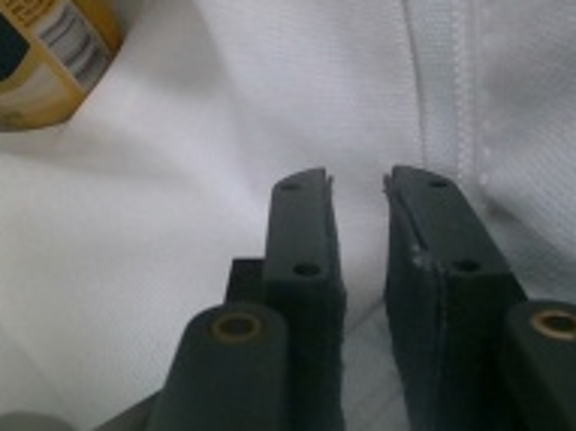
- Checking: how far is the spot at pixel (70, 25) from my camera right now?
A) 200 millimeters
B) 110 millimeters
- A)
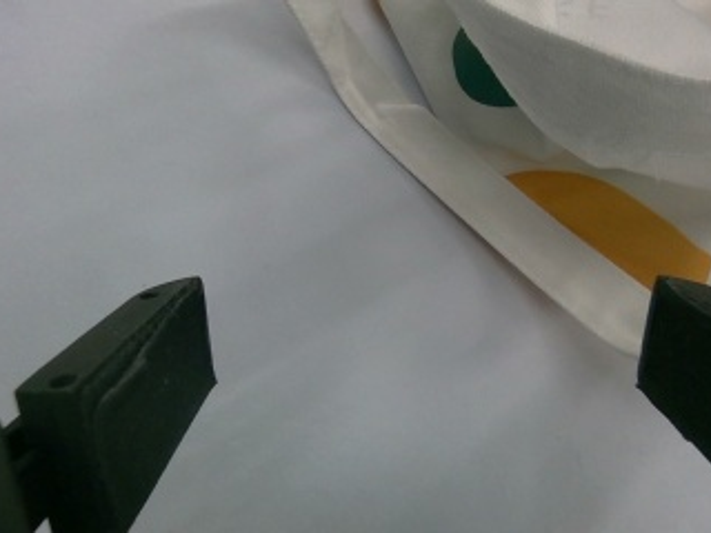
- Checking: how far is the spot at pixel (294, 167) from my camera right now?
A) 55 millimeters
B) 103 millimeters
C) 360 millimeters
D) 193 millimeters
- D)
